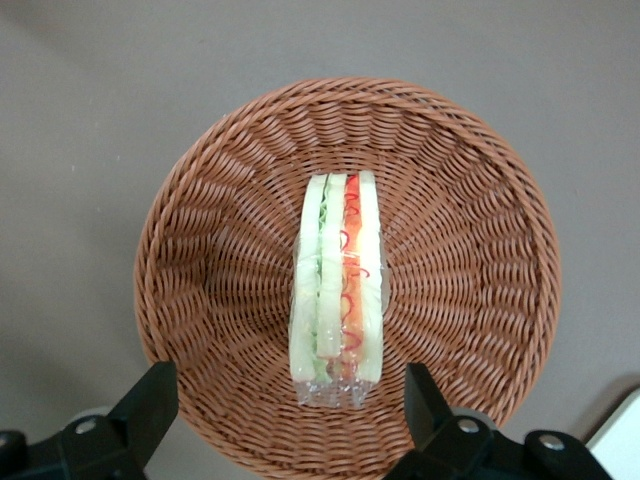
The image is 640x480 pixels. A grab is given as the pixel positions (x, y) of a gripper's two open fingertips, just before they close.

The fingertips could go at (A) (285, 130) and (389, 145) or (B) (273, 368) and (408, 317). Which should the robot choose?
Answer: B

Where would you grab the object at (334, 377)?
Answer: [[265, 302], [408, 296]]

